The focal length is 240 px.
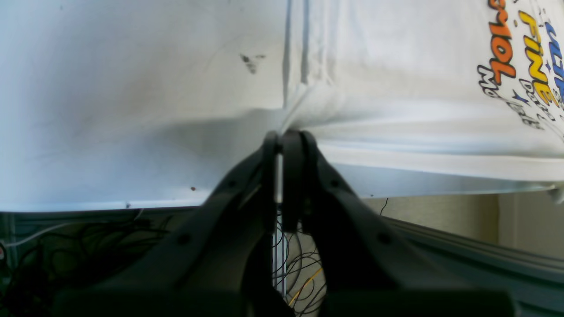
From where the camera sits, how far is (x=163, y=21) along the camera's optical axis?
0.491ft

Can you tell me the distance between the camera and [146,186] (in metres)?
0.143

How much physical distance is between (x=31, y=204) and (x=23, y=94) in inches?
2.28

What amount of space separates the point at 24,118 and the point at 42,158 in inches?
0.89

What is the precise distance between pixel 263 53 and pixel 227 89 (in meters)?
0.038

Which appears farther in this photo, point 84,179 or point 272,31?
point 272,31

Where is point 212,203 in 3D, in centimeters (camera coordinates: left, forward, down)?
(2.3, 7.6, 1.3)

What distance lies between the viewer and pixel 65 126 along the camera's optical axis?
0.130 m

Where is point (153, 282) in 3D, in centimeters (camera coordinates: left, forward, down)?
(2.9, 5.1, 2.6)

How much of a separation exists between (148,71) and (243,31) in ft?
0.229

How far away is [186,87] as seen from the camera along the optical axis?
15.4cm

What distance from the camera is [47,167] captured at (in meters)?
0.126

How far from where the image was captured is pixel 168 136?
0.489ft

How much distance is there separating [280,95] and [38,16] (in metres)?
0.141

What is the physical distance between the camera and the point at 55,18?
5.08 inches

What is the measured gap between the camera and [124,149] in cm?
14.0

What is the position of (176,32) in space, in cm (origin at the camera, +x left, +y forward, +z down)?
(7.1, 15.2, -8.2)

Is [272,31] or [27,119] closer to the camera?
[27,119]

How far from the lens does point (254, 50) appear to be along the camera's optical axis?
6.78 inches
